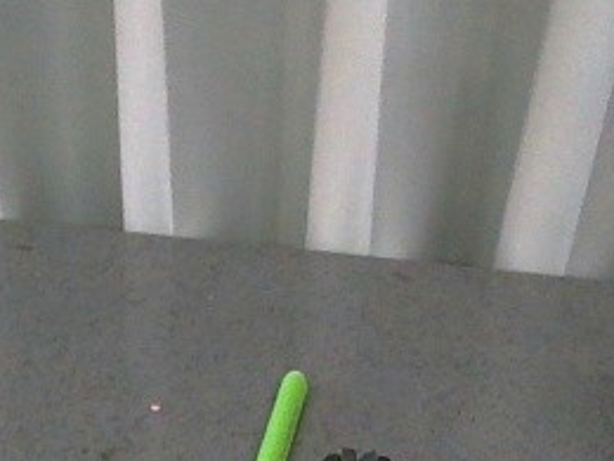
What's the 3D distance pixel <312, 230> to pixel <161, 291>? [cm]
13.6 cm.
Let me know the depth of pixel <515, 410>. [cm]
56.1 cm.
What's the depth to pixel <1, 178>? [cm]
72.9 cm.
What is the distance between the camera and pixel <147, 209>? [cm]
72.0 cm.
Camera distance of pixel <161, 291>? [cm]
65.5 cm.
